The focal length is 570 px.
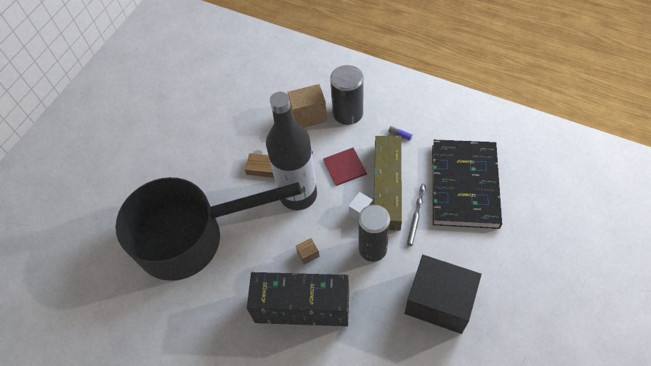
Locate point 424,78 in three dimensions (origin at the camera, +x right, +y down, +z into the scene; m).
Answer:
(0.220, -0.233, 1.271)

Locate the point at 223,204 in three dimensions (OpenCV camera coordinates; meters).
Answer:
(-0.183, 0.038, 1.026)

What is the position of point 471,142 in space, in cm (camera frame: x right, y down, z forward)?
(29.5, -8.1, 115.3)

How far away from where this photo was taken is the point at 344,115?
1184mm

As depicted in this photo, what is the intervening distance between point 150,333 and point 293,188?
363 millimetres

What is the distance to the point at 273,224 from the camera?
3.644 feet

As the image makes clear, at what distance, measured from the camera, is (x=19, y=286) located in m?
1.074

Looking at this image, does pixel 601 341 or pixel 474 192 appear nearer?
pixel 601 341

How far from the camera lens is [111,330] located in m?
1.022

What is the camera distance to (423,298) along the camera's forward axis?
94.1 centimetres

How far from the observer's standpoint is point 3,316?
104.7cm

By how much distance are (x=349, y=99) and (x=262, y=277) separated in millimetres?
399

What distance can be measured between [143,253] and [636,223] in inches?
36.60

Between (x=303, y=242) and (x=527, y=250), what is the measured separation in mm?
414

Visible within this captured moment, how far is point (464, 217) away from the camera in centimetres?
107.1

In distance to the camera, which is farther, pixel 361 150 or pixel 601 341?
pixel 361 150

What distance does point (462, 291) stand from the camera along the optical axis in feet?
3.093

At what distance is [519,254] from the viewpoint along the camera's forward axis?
105.2 cm

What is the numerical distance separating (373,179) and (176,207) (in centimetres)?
39.5

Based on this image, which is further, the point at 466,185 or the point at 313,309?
the point at 466,185

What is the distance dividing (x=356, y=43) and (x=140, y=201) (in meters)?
1.330
